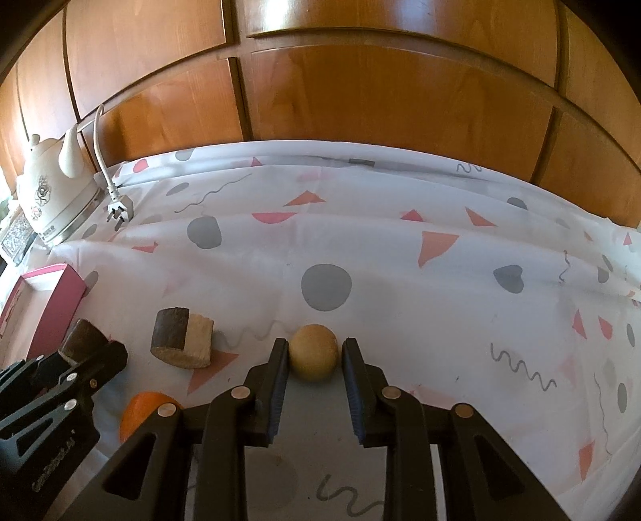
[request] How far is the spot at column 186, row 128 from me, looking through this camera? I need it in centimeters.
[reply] 25.9 centimeters.
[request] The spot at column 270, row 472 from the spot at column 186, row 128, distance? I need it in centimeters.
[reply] It's about 37.8 centimeters.
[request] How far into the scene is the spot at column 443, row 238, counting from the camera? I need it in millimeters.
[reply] The camera is 141 millimeters from the spot at column 443, row 238.
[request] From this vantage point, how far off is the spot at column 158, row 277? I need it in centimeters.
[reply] It's 15.6 centimeters away.
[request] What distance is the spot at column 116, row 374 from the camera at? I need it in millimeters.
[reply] Depth: 110 millimeters.
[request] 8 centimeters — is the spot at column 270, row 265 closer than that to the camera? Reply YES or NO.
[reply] NO
